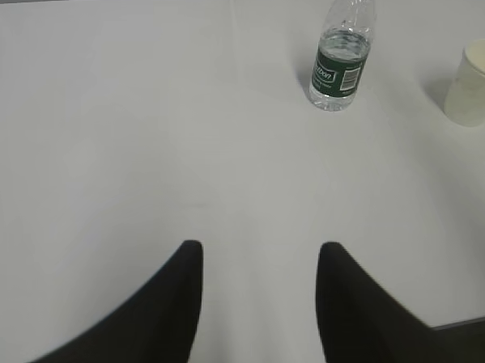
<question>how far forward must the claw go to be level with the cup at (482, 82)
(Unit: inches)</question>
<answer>Looks like 13.3 inches.</answer>
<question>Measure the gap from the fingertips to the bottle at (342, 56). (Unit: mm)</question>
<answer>The bottle at (342, 56) is 362 millimetres away.</answer>
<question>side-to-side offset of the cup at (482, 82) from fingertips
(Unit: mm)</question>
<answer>241 millimetres to the right, roughly.</answer>
